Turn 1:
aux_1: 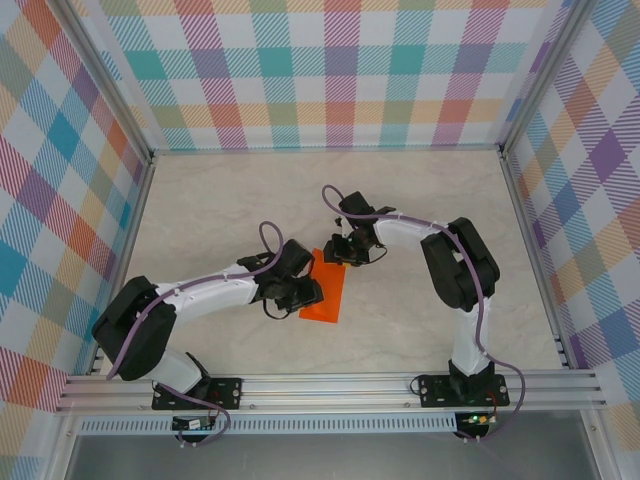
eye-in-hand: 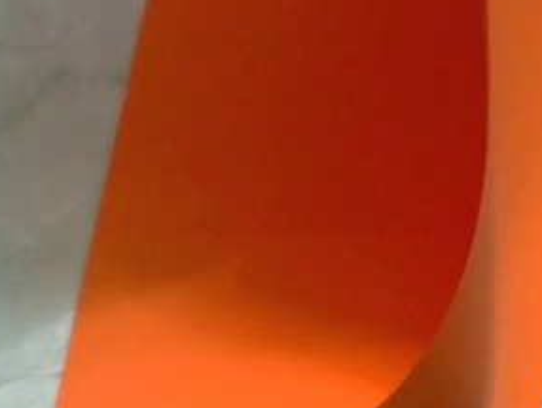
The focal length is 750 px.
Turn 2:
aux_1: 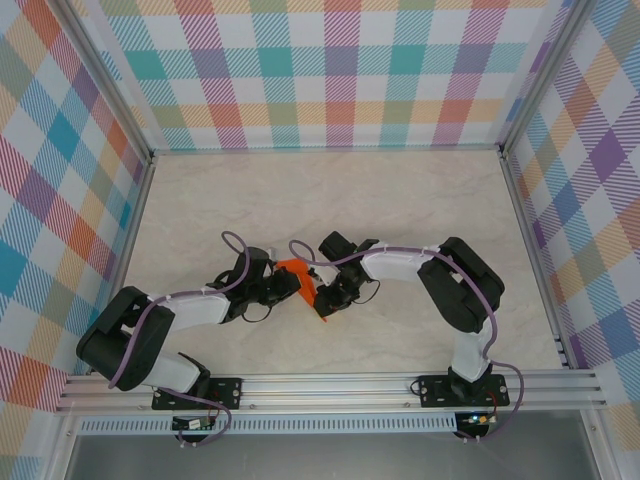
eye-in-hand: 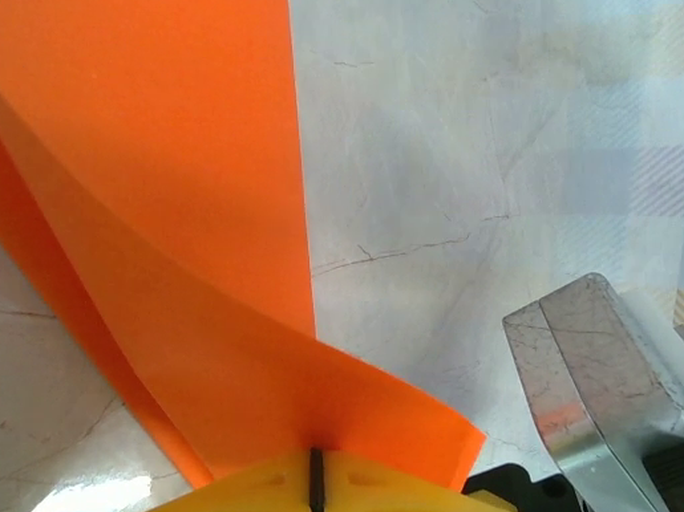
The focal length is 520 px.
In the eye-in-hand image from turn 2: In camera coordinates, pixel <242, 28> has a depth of 0.109 metres.
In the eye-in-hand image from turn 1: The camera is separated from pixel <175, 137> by 0.112 metres.
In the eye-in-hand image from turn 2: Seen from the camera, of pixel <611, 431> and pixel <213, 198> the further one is pixel <213, 198>.
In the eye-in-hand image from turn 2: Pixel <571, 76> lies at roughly 0.272 metres from the camera.
